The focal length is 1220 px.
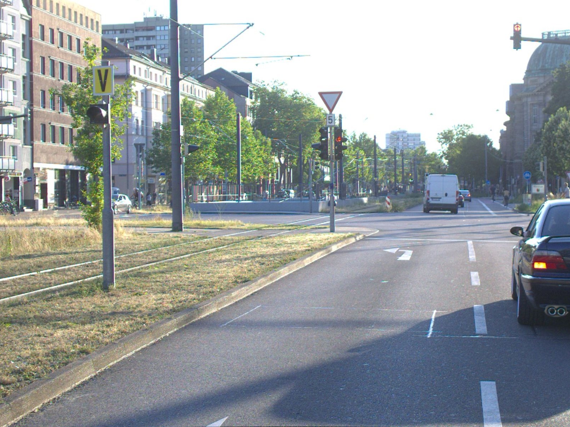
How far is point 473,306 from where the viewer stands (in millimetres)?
15674

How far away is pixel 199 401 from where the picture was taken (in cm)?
871

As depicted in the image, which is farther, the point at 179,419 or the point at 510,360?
the point at 510,360

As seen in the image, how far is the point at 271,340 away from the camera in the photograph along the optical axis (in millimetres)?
12121

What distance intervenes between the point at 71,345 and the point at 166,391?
2.12 metres

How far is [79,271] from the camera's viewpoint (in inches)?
868

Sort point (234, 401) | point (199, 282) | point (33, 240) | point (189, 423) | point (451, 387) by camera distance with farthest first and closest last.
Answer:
point (33, 240)
point (199, 282)
point (451, 387)
point (234, 401)
point (189, 423)

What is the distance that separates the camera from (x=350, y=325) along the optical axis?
1333cm

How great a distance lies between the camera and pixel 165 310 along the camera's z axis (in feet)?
45.9

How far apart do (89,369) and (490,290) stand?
9.69 metres

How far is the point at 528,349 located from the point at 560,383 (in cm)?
186

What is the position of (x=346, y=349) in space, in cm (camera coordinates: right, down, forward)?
(57, 126, 1138)

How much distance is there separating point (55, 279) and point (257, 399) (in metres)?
12.0

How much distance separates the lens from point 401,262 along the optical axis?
2386cm

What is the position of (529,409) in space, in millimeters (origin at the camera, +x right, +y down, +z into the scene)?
(1701, 1356, 8507)

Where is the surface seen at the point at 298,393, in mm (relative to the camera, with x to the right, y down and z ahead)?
(98, 1331, 9089)

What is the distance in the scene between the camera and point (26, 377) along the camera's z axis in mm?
9056

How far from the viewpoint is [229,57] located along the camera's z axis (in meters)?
41.0

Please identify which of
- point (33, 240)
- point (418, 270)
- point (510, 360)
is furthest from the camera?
point (33, 240)

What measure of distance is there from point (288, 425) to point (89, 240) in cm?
2443

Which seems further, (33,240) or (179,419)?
(33,240)

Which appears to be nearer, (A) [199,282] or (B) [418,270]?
(A) [199,282]

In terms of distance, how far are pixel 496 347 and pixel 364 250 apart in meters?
16.3
